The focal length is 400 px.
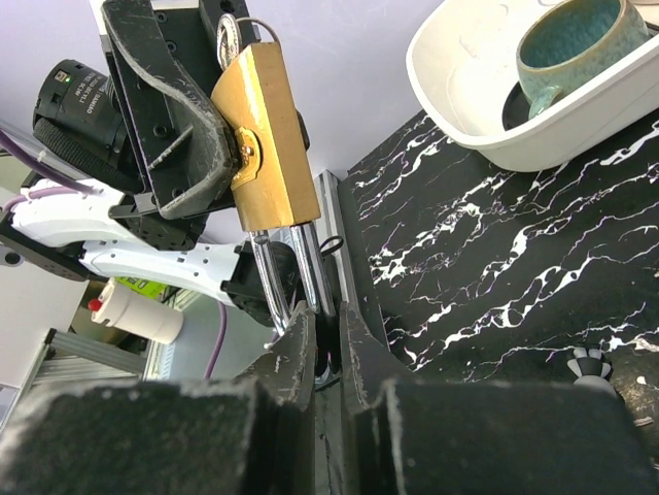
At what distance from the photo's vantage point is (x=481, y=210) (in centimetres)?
45.4

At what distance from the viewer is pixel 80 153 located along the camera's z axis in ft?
0.848

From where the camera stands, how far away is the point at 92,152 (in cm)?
26.0

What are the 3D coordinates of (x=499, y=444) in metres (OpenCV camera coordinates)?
(0.013, 0.015, 0.031)

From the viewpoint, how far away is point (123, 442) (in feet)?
0.101

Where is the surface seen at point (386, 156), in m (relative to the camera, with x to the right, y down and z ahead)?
(0.084, -0.151, 0.637)

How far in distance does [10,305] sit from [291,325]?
7.978ft

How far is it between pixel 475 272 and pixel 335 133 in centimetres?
38.9

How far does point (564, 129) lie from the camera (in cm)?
35.4

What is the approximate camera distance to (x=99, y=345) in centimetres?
217.1

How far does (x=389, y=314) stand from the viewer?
478mm

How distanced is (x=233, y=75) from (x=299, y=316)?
0.243ft

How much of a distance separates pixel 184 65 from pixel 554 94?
0.323m

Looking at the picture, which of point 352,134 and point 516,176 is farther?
point 352,134

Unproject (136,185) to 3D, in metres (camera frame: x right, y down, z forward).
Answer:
(-0.143, -0.048, 0.291)

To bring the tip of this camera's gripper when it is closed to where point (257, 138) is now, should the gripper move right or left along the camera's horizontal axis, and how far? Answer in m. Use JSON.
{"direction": "left", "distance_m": 0.020}

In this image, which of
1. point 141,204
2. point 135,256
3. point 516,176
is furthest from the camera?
point 135,256

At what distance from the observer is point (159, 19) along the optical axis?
194 millimetres

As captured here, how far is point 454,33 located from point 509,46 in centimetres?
8.5

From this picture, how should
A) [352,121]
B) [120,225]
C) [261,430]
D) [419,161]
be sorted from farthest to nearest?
[352,121] > [419,161] > [120,225] > [261,430]

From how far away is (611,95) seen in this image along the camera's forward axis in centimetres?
33.0

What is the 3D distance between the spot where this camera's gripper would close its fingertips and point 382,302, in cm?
35.3

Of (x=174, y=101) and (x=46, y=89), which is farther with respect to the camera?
(x=46, y=89)

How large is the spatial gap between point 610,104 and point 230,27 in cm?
34.6

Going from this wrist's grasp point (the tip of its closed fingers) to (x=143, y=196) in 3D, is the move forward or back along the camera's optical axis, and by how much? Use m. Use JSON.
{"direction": "forward", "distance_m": 0.045}

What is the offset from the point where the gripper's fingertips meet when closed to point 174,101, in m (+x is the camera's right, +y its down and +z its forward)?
(-0.066, -0.083, 0.022)

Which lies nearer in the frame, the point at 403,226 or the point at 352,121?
the point at 403,226
